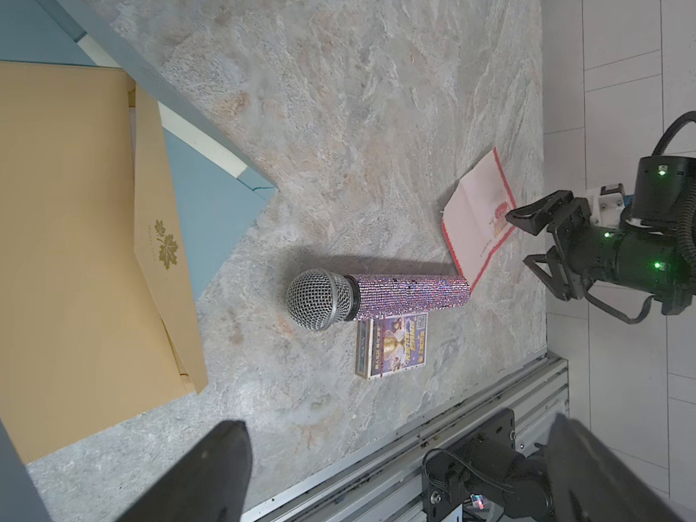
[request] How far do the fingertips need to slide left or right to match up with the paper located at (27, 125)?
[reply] left 218 mm
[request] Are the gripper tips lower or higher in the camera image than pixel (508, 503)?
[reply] higher
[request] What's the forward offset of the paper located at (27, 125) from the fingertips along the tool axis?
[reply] 163 mm
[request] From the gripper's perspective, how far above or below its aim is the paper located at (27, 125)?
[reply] up 28 mm
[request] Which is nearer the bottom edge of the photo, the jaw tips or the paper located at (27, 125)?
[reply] the jaw tips
